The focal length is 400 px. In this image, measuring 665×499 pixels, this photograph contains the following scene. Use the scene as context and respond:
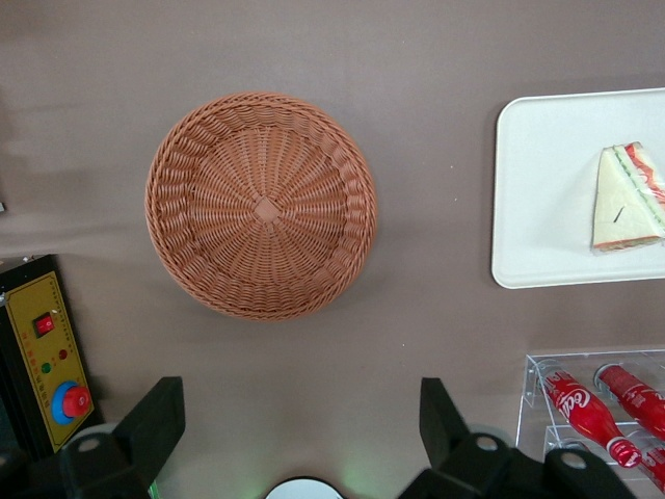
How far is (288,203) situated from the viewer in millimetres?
552

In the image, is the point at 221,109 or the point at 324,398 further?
the point at 324,398

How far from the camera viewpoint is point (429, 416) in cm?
13.1

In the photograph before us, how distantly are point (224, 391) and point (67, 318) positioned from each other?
25.6 centimetres

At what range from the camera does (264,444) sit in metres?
0.669

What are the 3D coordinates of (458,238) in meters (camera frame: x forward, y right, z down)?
(0.580, 0.178, -0.024)

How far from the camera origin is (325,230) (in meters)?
0.560

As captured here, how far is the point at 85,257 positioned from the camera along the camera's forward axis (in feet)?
1.899

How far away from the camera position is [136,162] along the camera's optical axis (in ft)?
1.786

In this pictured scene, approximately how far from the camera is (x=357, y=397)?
0.647 metres

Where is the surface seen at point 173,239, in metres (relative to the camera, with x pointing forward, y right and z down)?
(0.533, -0.215, -0.020)

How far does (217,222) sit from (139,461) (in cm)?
46.6

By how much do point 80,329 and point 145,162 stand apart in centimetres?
27.9

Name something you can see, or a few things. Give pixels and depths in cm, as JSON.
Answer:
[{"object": "tray", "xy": [540, 208], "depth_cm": 56.9}, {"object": "red button", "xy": [77, 401], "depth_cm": 57.6}]

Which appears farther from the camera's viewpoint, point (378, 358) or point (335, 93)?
point (378, 358)

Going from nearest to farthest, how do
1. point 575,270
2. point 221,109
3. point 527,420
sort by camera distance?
point 221,109 < point 575,270 < point 527,420

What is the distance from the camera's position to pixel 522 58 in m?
0.518

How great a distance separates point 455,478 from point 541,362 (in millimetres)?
636
